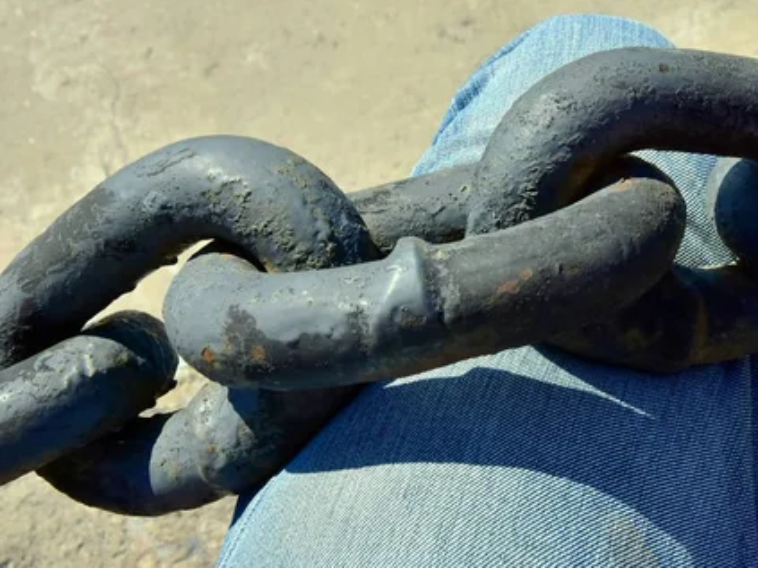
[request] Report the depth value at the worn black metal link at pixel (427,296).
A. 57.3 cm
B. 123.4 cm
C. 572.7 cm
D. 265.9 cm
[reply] A. 57.3 cm
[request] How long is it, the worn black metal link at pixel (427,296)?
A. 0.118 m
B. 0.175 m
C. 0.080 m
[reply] B. 0.175 m
